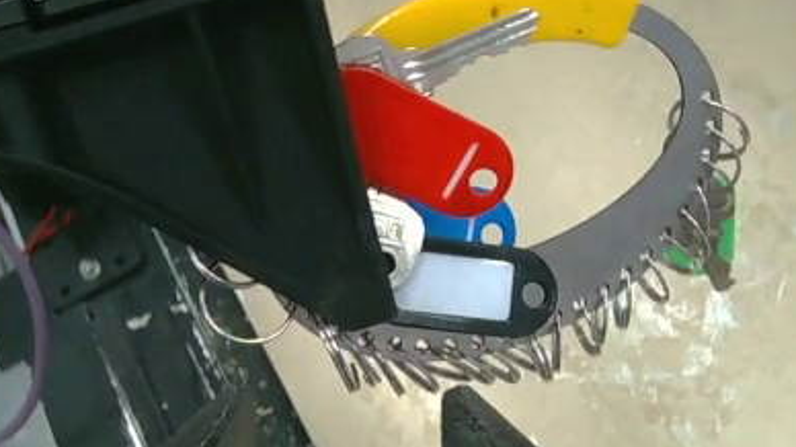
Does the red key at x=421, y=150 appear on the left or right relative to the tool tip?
The answer is right.

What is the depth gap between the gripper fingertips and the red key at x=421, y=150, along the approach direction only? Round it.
Around 5 cm forward.

